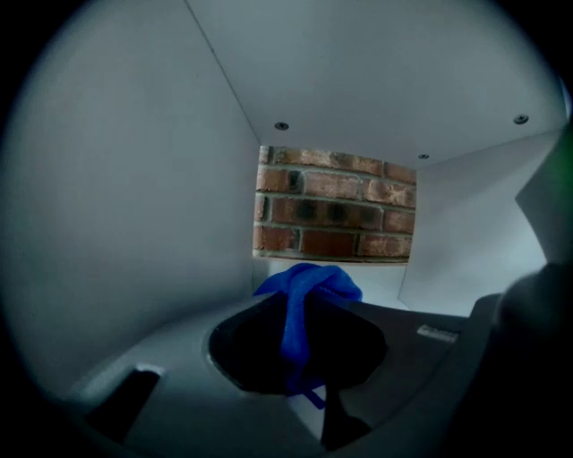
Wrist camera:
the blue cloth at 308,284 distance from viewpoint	9.8 cm
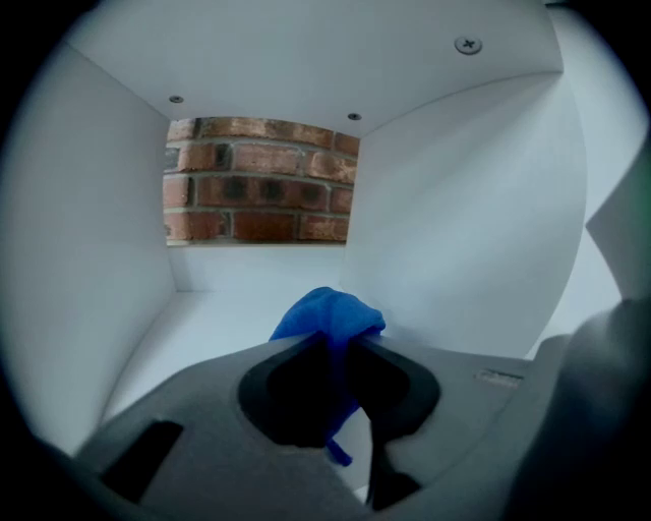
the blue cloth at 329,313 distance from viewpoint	10.6 cm
